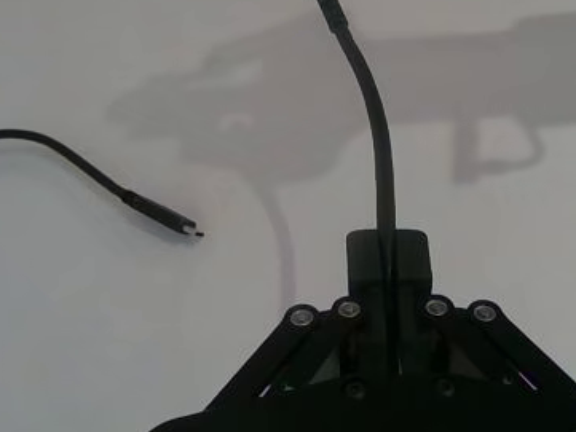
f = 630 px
Q1. Is it pixel (x=492, y=353) or pixel (x=265, y=157) that's farther from the camera?
A1. pixel (x=265, y=157)

Q2. what depth is pixel (x=232, y=314) at
Measure in inches.
A2. around 9.9 inches

Q3. Please estimate how far pixel (x=47, y=251) lies from pixel (x=492, y=353). Measure in inches.
A3. around 8.0 inches

Q4. Can you tell how far pixel (x=158, y=268) is from the camera? Measure in inches.
A4. around 10.5 inches

Q5. So how far away from us is pixel (x=412, y=361) in this picture? Measure in inches.
A5. around 5.6 inches

